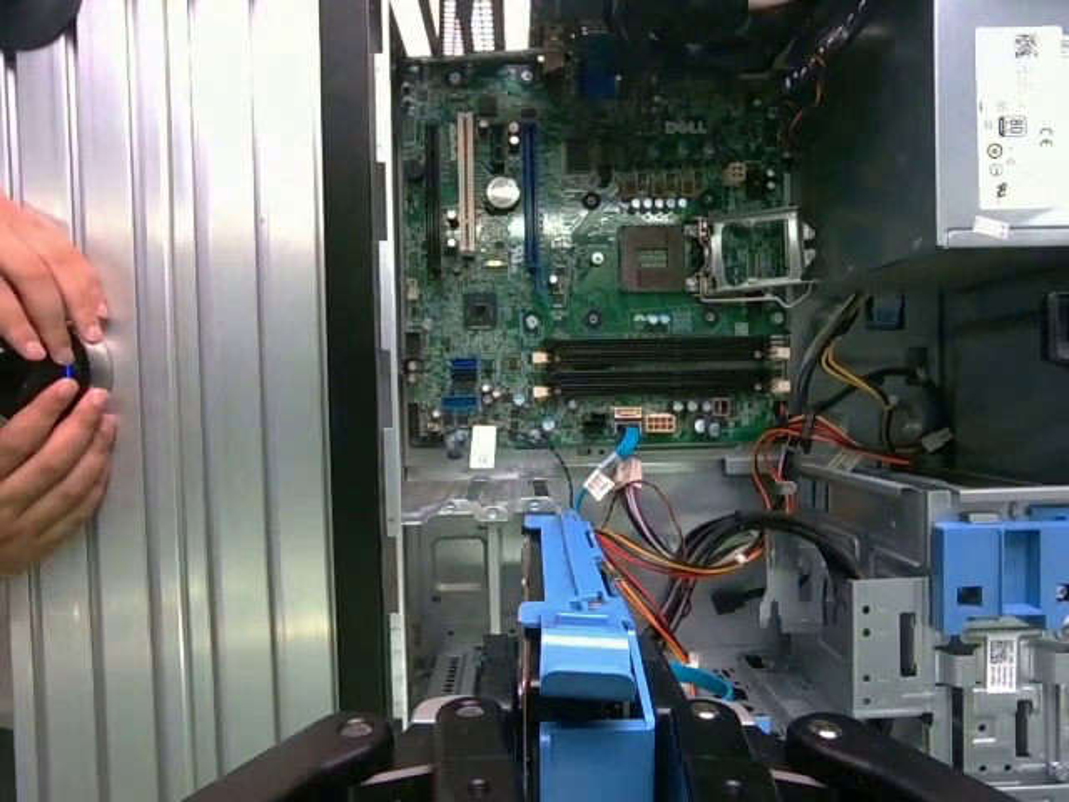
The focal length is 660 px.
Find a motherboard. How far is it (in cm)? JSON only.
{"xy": [603, 234], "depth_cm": 41.9}
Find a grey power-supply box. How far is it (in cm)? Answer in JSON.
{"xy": [932, 141], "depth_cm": 28.3}
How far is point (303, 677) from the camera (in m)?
0.44
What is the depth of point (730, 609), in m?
0.44
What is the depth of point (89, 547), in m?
0.43
